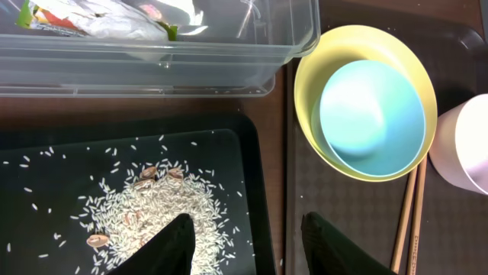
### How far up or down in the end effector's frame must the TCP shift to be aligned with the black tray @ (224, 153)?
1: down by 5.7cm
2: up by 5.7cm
1

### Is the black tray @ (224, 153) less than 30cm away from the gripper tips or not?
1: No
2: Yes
2

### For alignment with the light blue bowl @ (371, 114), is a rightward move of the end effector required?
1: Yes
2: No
1

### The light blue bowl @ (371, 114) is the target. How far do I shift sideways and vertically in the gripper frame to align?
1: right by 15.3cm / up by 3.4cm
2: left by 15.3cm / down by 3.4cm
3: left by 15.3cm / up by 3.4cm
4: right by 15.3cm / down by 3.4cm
4

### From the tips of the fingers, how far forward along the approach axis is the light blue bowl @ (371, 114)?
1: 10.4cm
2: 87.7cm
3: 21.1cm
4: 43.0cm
3

